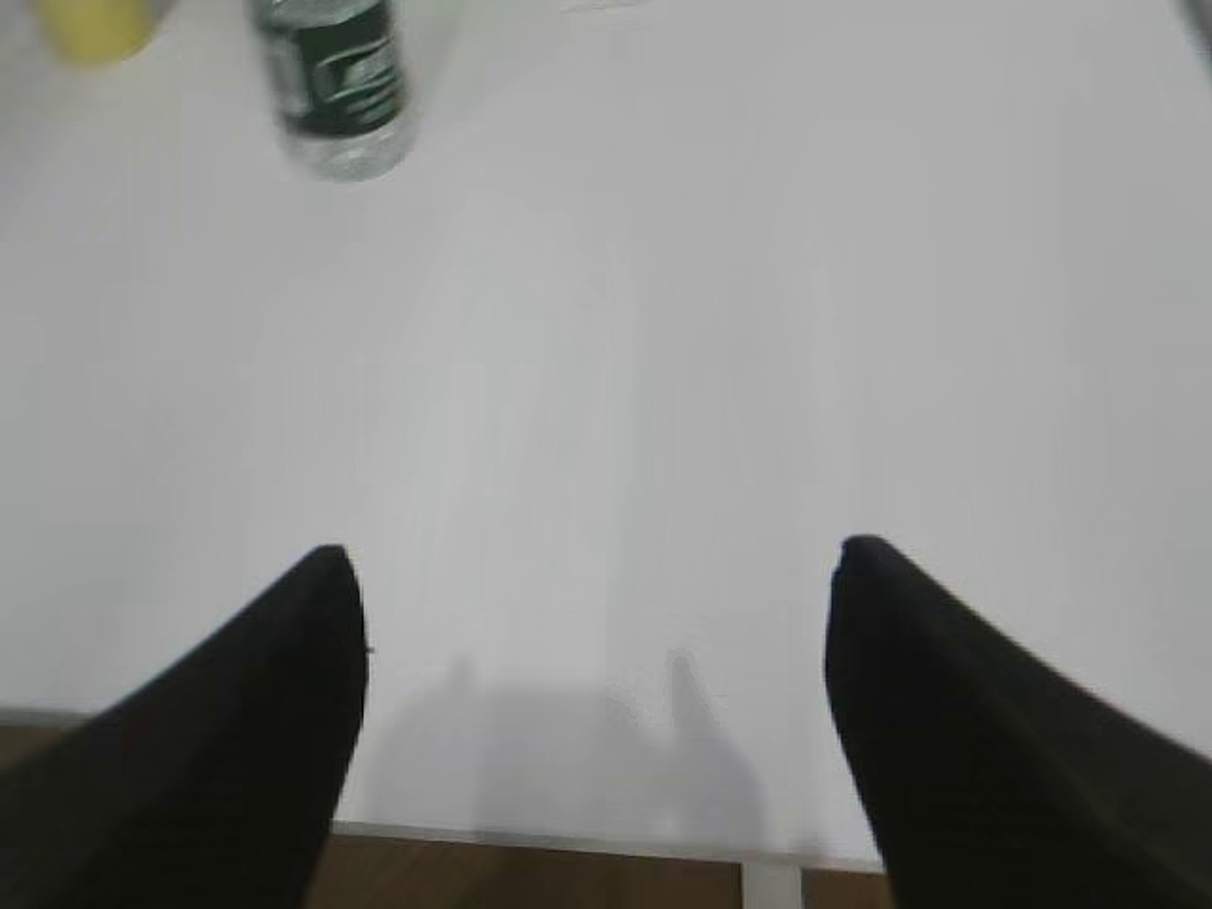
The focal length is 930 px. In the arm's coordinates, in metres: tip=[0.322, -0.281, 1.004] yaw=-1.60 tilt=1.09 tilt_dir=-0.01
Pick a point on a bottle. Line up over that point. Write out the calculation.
Bottle: at (338, 80)
Spot straight below the gripper: (618, 901)
Offset right in the picture ~ -0.107 m
Offset up in the picture ~ 0.293 m
Picture right, in the arm's axes = (cos(yaw), sin(yaw)) = (cos(-1.60), sin(-1.60)) = (-0.029, -1.000)
Picture up, in the arm's axes = (-sin(yaw), cos(yaw)) = (1.000, -0.029)
Move = offset right * picture right + offset up * picture up = -0.107 * (-0.029, -1.000) + 0.293 * (1.000, -0.029) = (0.296, 0.099) m
Goal = tip + move = (0.322, -0.281) + (0.296, 0.099) = (0.618, -0.182) m
Length of the move = sqrt(0.296**2 + 0.099**2) = 0.312 m
Lined up before moving (within 0.02 m)? 0.312 >= 0.02, so no
